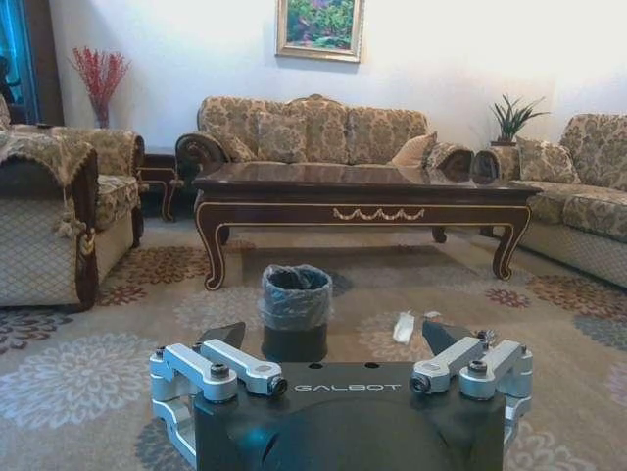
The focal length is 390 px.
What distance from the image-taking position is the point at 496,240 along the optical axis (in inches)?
111.23

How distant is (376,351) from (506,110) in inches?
143.92

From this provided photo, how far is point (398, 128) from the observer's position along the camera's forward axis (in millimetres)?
3545

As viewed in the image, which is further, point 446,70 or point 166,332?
point 446,70

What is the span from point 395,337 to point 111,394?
37.12 inches

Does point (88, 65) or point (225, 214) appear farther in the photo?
point (88, 65)

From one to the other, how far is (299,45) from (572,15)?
2.835 meters

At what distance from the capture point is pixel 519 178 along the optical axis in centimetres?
278.0

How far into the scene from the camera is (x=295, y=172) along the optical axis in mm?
2115

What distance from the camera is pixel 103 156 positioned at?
2010 millimetres

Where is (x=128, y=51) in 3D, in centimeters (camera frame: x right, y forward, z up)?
(-158.1, 324.0, 160.0)

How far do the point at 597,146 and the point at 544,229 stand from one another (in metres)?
0.843

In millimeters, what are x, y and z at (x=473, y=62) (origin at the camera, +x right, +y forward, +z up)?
(1581, 3838, 1783)

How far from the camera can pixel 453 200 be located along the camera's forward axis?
1.903m

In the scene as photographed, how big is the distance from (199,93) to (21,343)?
2.716 m

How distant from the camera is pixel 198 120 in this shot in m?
3.267

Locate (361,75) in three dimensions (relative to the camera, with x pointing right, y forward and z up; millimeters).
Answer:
(432, 3670, 1578)

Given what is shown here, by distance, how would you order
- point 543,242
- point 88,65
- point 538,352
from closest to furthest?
point 538,352 → point 543,242 → point 88,65

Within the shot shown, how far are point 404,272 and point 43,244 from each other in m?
1.674

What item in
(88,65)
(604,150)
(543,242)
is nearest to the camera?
(543,242)

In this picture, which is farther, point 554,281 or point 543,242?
point 543,242

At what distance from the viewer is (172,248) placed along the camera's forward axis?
2327 mm

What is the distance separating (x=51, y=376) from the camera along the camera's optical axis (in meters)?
1.135
